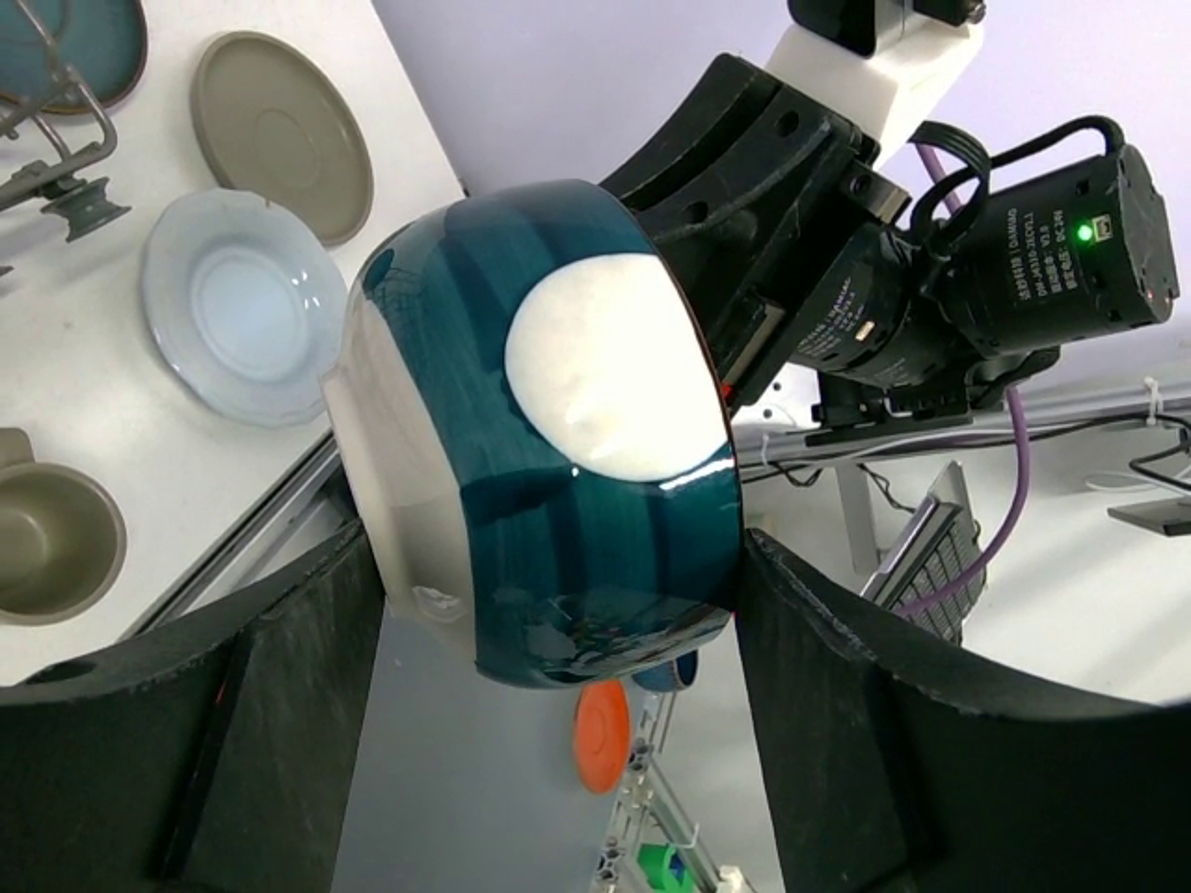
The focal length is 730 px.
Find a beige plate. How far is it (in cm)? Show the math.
Location: (280, 134)
Opposite edges: (194, 79), (372, 183)
Span in pixels = √((372 − 194)² + (183 − 79)²) = 206 px
True span ≈ 14.3 cm
Depth = focal length × true span ÷ span in pixels = 730 × 14.3 ÷ 206 = 50.7 cm
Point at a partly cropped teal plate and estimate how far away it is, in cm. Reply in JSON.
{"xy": [101, 36], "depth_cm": 39.9}
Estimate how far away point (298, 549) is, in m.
0.47
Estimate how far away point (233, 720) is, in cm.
8.4
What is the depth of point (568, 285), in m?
0.12
